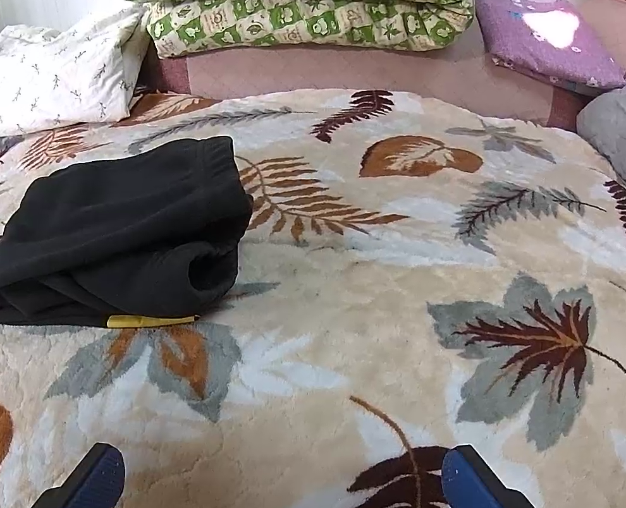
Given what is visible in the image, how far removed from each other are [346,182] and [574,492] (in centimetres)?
30.8

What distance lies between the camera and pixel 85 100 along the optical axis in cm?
48.8

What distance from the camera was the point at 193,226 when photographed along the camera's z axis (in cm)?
20.6

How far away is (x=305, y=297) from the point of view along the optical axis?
244 mm

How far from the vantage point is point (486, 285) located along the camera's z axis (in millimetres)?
260

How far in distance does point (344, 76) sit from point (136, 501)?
0.609 metres

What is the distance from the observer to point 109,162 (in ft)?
0.932

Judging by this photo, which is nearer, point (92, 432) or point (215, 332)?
point (92, 432)

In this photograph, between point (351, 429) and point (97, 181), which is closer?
point (351, 429)

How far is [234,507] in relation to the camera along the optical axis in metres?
0.139

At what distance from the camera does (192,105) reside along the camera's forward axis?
0.565m

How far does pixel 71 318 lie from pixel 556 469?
30.0cm

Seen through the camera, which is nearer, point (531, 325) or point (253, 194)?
point (531, 325)

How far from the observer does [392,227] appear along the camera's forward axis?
1.013 ft

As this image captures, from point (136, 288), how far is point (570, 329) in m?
0.281

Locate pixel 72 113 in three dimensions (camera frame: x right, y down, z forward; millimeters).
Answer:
(-353, -236, 487)

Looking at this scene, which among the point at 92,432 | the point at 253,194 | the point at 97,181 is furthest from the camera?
the point at 253,194

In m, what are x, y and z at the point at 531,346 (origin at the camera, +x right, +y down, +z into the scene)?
(0.141, 0.052, 0.216)

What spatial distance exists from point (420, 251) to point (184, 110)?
44.2cm

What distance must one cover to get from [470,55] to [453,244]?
430 millimetres

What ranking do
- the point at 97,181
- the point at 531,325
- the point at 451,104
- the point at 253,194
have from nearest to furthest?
the point at 531,325
the point at 97,181
the point at 253,194
the point at 451,104

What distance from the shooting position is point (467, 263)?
27.7 centimetres

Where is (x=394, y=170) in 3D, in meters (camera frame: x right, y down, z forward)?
(0.082, -0.087, 0.387)
